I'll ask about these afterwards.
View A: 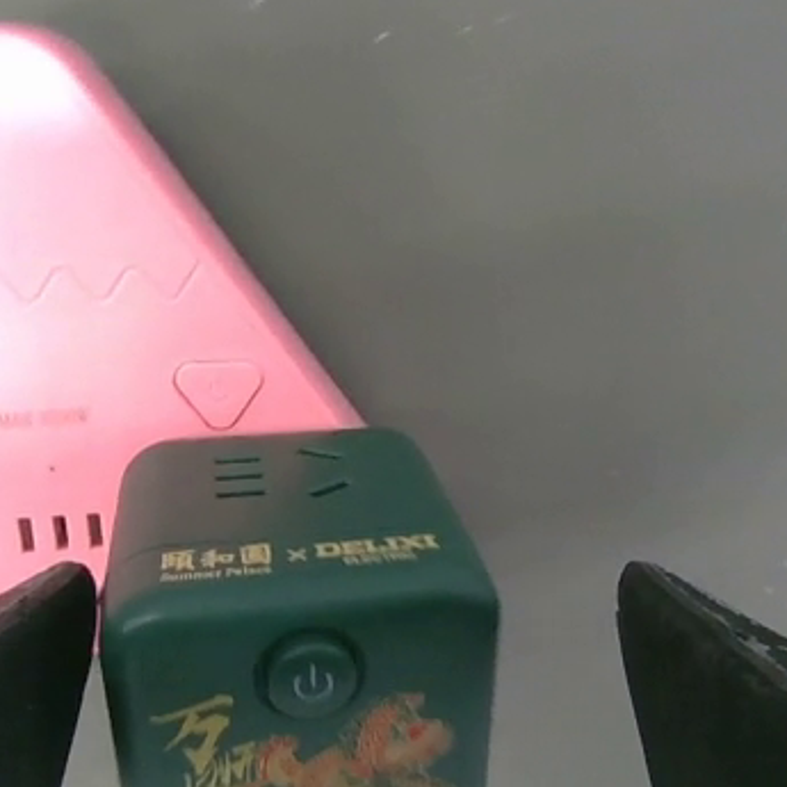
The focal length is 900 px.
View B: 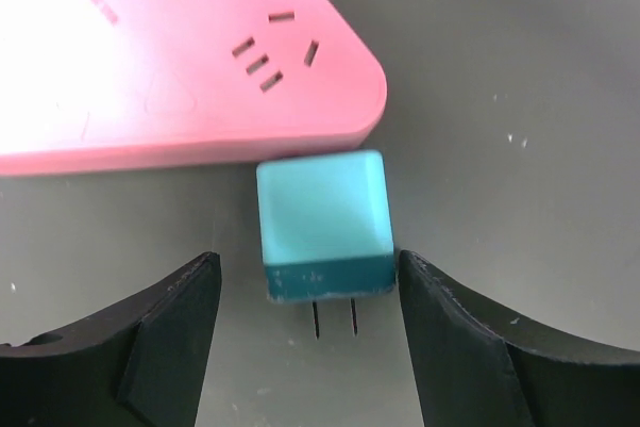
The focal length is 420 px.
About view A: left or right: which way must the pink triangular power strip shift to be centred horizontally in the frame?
right
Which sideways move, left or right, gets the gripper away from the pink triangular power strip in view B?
right
